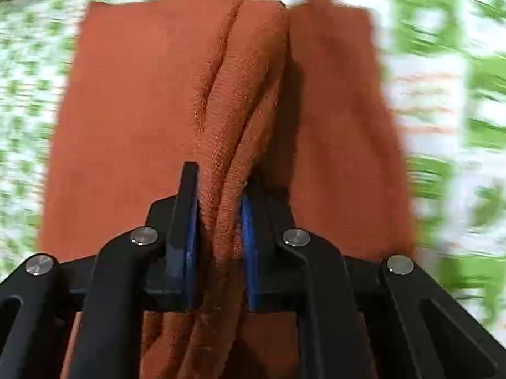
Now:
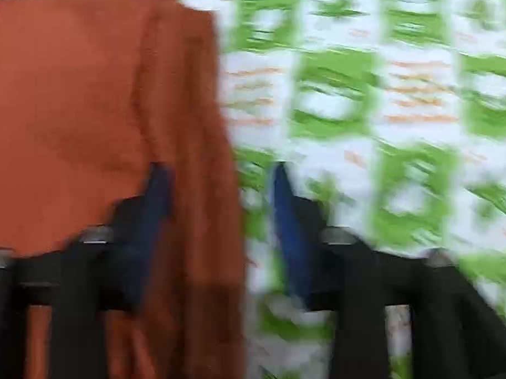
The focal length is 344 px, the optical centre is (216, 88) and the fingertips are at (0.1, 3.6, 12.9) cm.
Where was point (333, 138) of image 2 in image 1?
[505, 146]
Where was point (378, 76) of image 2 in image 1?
out of view
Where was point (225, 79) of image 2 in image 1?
[395, 85]
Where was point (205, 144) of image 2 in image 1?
[373, 153]
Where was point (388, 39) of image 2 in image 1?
out of view
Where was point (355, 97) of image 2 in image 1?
out of view
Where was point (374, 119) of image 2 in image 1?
out of view
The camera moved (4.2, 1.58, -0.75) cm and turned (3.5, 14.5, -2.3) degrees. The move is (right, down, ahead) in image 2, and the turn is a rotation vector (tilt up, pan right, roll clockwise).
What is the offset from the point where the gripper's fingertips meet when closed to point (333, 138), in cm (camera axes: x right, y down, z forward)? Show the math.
Same point in image 1: (505, 146)
Lens distortion: too large to triangulate
Depth: about 14.4 cm
Right of the camera: about 5.1 cm
Down from the camera: about 2.2 cm
Offset = (right, down, depth) - fingertips = (5.1, 2.2, 14.4) - (0.1, 3.6, 12.9) = (5.0, -1.4, 1.5) cm
If I closed now, would that point be between the fingertips? no
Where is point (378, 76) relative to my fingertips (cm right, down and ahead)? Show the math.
Same point in image 1: out of view, so can't triangulate
Depth: about 14.6 cm
Right of the camera: about 7.4 cm
Down from the camera: about -0.5 cm
Offset = (right, down, depth) - fingertips = (7.4, -0.5, 14.6) - (0.1, 3.6, 12.9) = (7.3, -4.1, 1.7) cm
If I closed now, would that point be between the fingertips? no
